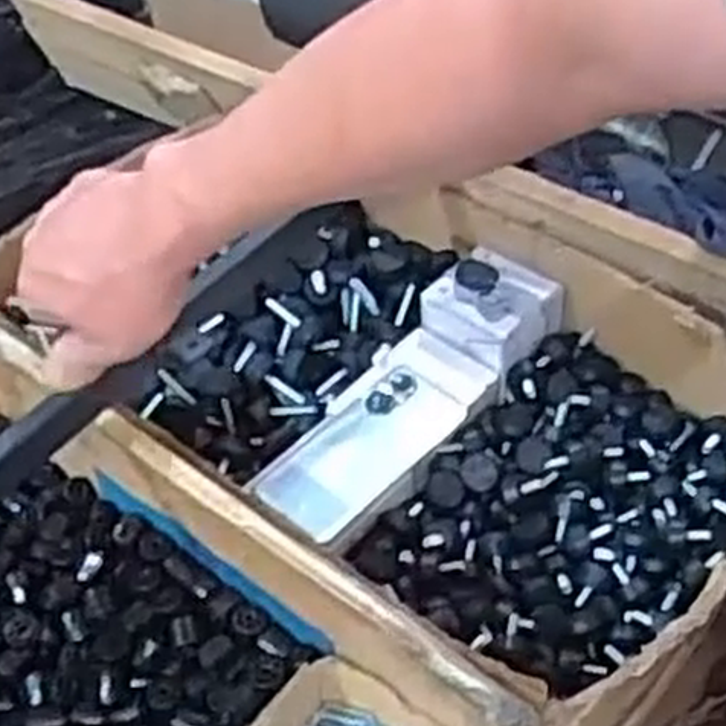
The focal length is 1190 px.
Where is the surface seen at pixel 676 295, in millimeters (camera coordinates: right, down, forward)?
(237, -52, 879)

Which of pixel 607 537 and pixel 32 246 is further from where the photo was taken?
pixel 607 537

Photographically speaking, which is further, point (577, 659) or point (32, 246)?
point (577, 659)

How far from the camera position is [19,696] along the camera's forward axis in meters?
0.825

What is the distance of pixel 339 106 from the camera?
52.5 cm

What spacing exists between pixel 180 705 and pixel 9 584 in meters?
0.152

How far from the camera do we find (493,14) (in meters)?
0.480

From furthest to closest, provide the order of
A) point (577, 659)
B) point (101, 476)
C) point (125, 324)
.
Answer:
point (101, 476), point (577, 659), point (125, 324)

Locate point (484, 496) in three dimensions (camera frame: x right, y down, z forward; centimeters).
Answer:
(9.0, 9.8, 86.6)

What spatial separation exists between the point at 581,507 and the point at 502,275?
19.7 cm

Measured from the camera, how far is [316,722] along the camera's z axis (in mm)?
789

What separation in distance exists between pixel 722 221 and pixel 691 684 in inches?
13.59

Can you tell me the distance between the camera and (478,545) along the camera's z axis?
84.9cm

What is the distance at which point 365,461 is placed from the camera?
875mm

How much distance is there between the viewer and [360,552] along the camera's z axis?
0.828m

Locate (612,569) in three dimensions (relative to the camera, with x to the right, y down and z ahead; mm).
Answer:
(174, 145, 812)

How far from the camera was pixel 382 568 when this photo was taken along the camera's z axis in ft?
2.703

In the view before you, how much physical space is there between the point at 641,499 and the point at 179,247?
1.384 feet

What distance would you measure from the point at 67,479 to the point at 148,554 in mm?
97

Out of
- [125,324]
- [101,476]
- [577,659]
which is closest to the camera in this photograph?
[125,324]

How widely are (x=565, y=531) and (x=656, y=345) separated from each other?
0.172 m

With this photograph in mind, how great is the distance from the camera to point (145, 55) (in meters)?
1.069
